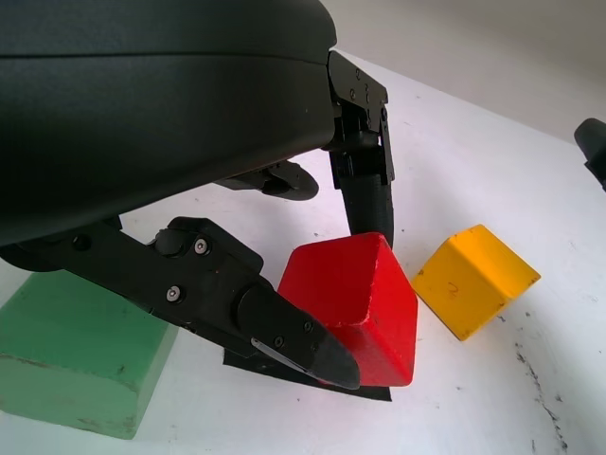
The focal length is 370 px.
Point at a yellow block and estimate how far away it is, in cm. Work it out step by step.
Position in the image: (474, 275)
Opposite edges: (442, 244), (500, 309)
Apparent span = √((500 - 442)² + (309 - 244)²) = 87 px
Actual span ≈ 5.1 cm
Depth = focal length × actual span / apparent span = 370 × 5.1 / 87 = 21.7 cm
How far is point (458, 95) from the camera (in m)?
0.619
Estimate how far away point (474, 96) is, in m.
0.620
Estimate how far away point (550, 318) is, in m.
0.308
